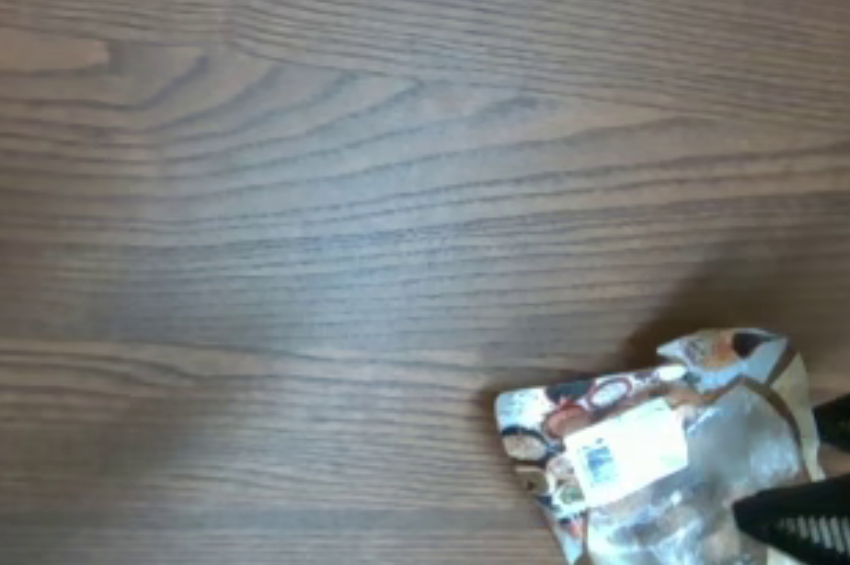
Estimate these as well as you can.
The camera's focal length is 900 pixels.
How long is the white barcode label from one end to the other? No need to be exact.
52mm.
